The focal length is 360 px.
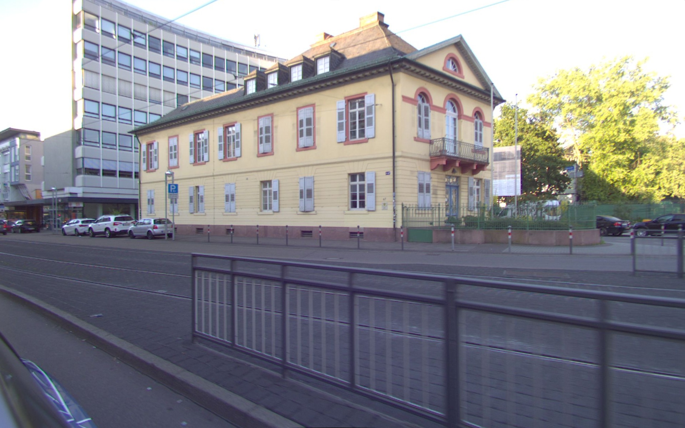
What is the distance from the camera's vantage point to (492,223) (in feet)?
56.3

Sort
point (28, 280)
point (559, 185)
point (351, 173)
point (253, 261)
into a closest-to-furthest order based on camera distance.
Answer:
point (28, 280)
point (253, 261)
point (351, 173)
point (559, 185)

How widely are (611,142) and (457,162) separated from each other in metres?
36.6

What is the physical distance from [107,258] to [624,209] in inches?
1549

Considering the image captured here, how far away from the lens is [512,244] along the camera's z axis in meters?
13.1

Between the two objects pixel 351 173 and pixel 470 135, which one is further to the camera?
pixel 470 135

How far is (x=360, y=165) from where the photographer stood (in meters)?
19.3

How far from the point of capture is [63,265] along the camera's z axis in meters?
10.8

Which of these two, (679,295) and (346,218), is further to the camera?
(346,218)

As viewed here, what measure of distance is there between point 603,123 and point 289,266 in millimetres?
49337

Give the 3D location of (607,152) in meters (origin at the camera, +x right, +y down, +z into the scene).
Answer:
(34.06, -7.33, 44.82)

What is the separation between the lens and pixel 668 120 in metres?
45.8

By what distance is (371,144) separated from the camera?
19.0 metres

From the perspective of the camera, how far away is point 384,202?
1860cm

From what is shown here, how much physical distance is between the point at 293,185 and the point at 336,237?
438 centimetres

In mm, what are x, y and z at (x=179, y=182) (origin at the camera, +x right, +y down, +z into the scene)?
(-12742, -2380, 28798)

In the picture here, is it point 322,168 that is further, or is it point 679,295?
point 322,168

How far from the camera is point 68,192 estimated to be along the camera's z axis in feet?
123

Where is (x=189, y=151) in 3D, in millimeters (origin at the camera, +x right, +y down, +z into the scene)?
(-11653, -4712, 28075)

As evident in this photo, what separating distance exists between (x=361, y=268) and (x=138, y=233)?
837 inches

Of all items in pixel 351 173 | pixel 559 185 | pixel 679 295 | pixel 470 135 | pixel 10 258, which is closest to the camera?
pixel 679 295

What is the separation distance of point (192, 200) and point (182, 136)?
17.2 feet

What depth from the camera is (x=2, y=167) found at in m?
55.9
